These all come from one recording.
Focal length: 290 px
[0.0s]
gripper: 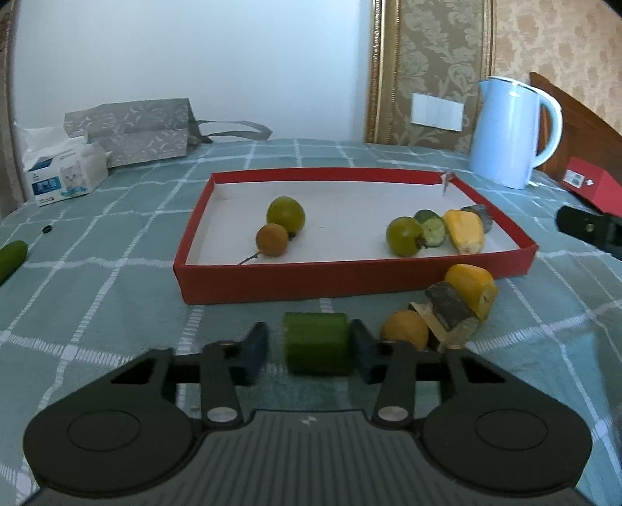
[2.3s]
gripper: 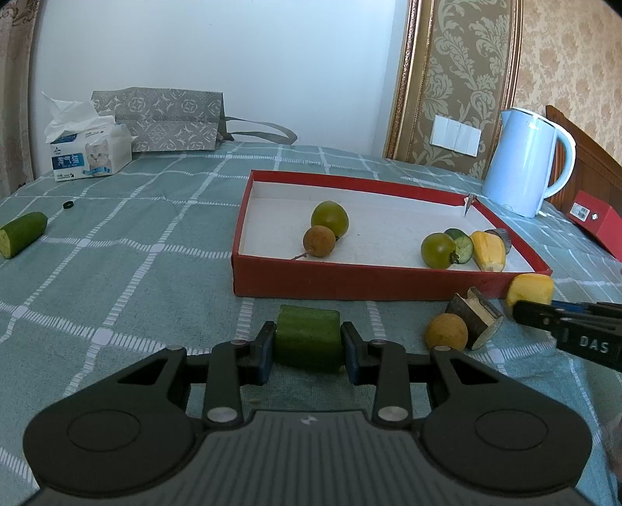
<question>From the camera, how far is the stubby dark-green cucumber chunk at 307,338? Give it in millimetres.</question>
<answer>131 millimetres</answer>
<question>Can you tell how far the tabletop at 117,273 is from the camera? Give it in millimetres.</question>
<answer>194 millimetres</answer>
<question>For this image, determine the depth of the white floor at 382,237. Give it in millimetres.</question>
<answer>296 millimetres</answer>
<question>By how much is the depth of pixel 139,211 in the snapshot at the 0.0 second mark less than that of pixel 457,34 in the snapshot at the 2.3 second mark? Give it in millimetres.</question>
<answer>242 millimetres</answer>
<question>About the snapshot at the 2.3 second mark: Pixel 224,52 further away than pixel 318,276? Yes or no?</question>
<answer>Yes</answer>
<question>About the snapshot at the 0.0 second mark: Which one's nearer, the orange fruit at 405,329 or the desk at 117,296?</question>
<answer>The orange fruit</answer>
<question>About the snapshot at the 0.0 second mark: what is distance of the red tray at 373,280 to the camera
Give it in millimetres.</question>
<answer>197 millimetres</answer>
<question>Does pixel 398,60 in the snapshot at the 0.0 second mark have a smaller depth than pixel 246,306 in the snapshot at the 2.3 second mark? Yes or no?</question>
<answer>No</answer>
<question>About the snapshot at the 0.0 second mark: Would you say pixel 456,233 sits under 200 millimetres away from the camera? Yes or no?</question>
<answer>No</answer>
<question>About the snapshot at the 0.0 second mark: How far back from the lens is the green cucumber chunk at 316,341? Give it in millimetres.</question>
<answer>132 millimetres</answer>
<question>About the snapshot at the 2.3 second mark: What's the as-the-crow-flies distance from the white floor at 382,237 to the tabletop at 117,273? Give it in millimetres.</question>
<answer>252 millimetres</answer>
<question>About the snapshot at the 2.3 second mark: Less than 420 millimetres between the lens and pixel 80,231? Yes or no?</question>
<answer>Yes</answer>
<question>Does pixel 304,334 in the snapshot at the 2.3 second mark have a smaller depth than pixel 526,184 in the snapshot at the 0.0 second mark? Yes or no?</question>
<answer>Yes</answer>
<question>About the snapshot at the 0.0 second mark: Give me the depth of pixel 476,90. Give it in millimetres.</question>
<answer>657 millimetres</answer>
